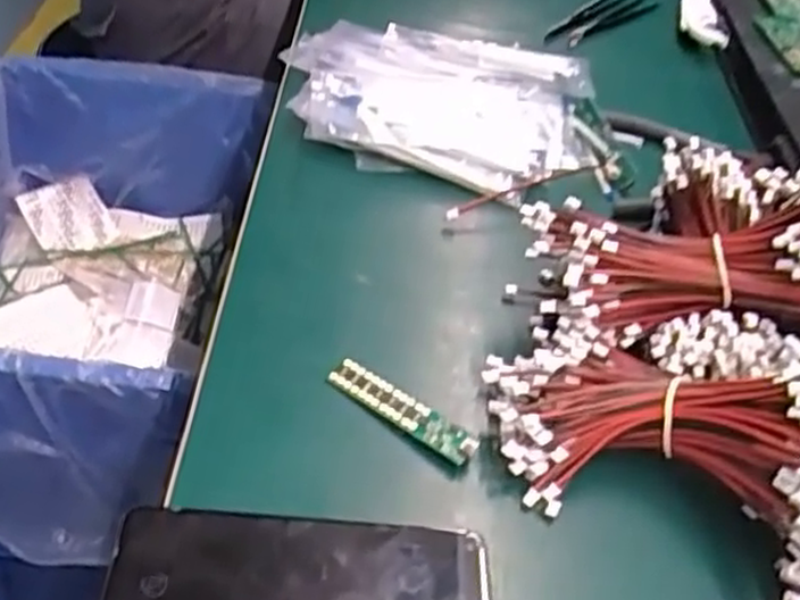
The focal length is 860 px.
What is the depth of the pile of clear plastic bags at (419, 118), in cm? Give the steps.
Edges: (290, 100), (595, 156)
Real size: about 22.4 cm
Size in pixels = sqrt((595 - 290)^2 + (156 - 100)^2) = 310 px
Depth = focal length * real size / size in pixels = 860 * 22.4 / 310 = 62.1 cm
